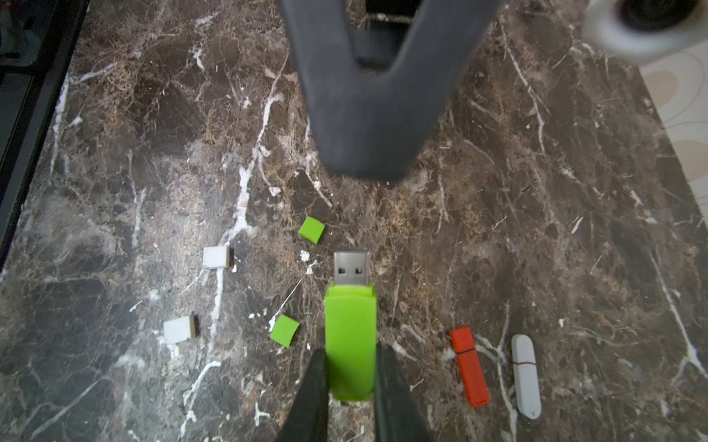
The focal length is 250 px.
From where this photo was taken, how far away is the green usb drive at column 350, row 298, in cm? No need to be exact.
9cm
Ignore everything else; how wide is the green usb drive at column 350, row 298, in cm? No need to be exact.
2cm
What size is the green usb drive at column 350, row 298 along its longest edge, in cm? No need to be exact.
5cm
